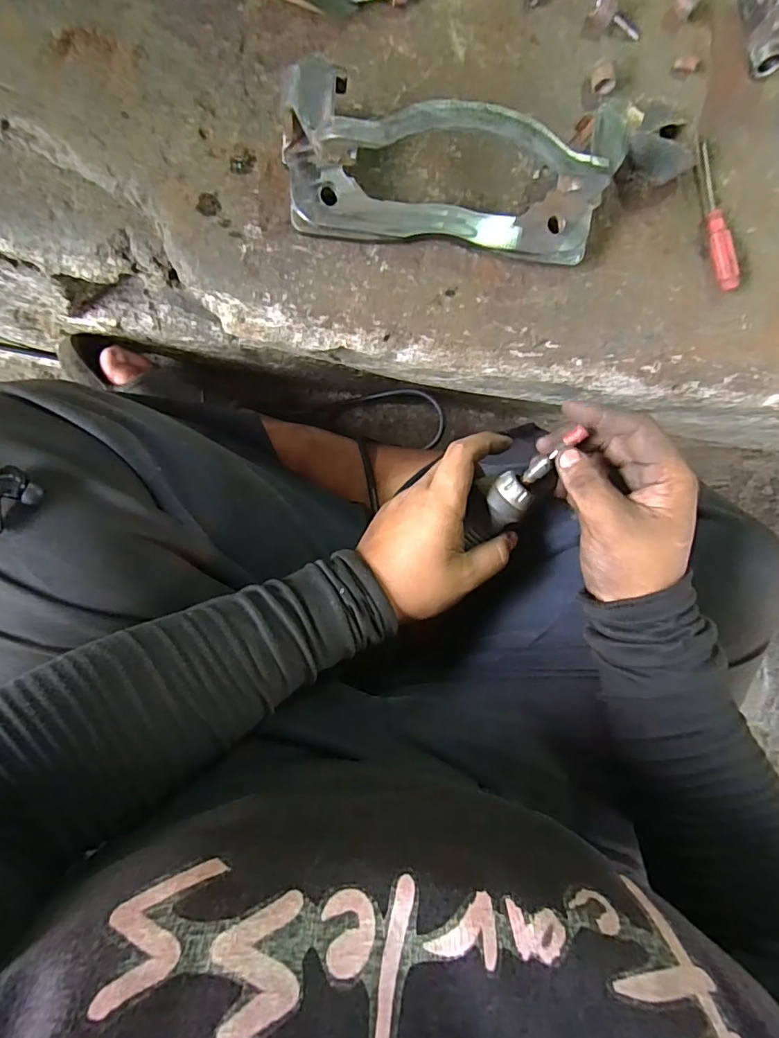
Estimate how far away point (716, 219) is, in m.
0.338
